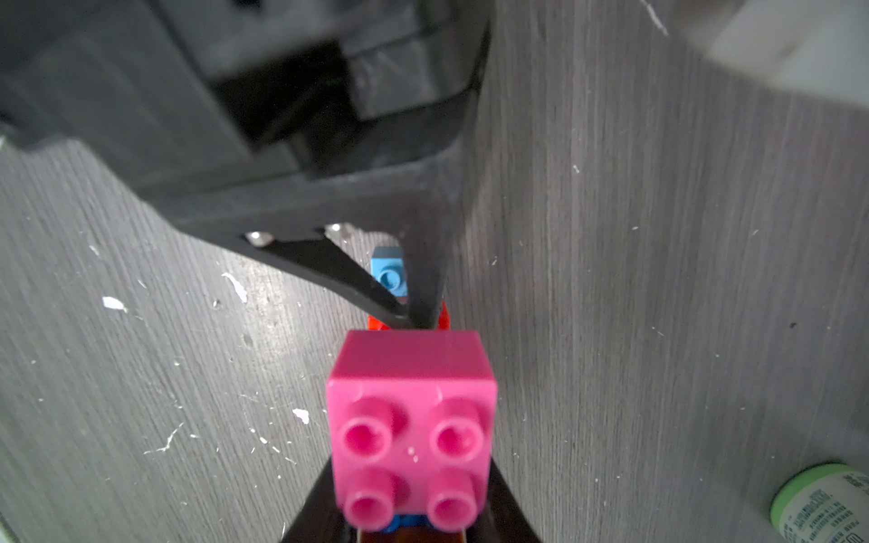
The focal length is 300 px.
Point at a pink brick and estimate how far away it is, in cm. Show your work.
Position in the image: (412, 389)
Opposite edges: (330, 431), (492, 431)
Size in the image = 492 - 330 = 162 px
Physical size ≈ 3.2 cm
Distance from the camera = focal length × physical size / size in the image = 300 × 3.2 / 162 = 5.9 cm
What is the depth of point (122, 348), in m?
0.154
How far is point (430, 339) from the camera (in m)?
0.069
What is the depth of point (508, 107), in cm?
13.0
